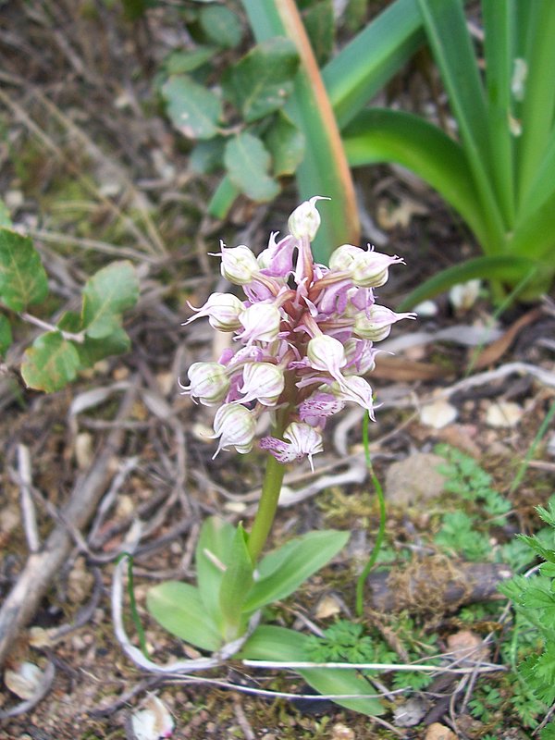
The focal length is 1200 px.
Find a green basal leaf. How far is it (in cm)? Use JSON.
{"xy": [471, 273], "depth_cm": 54.4}
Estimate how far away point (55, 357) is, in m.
0.48
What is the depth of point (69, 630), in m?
0.49
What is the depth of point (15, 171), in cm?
63.9
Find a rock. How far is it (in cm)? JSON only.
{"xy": [414, 479], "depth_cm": 51.2}
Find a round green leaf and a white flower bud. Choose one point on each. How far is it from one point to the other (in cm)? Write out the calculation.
Round green leaf: pixel (263, 79), depth: about 52.3 cm
White flower bud: pixel (377, 323), depth: about 39.6 cm
Offset in the image plane: about 11.8 cm
Depth offset = 52.3 - 39.6 = 12.7 cm
Straight-line distance = sqrt(offset in the image plane^2 + depth offset^2) = sqrt(11.8^2 + 12.7^2) = 17.3 cm
